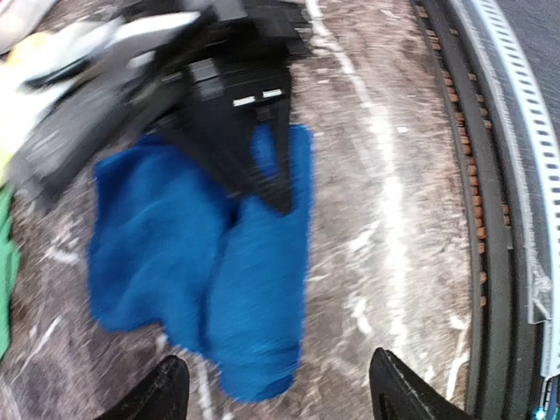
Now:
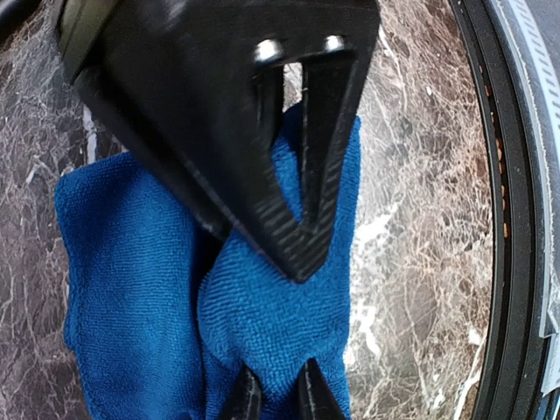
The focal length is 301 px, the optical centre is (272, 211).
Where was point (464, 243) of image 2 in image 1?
[438, 247]
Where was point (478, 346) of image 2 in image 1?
[461, 331]
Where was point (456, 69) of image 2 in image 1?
[427, 105]
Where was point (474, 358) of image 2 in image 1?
[459, 341]
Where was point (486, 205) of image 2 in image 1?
[457, 214]
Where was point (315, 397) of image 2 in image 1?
on the gripper
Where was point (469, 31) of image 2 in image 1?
[441, 65]
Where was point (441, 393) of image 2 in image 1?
[431, 369]
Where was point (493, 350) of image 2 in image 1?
[479, 334]
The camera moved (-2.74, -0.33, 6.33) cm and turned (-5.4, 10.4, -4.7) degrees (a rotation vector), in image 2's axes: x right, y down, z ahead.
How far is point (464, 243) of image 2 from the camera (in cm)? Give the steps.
Same point in image 1: (438, 247)
Lens distortion: too large to triangulate
Depth by eye ≈ 14.0 cm
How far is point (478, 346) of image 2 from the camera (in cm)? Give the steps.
Same point in image 1: (461, 331)
Lens distortion: too large to triangulate
Depth by eye ≈ 13.4 cm
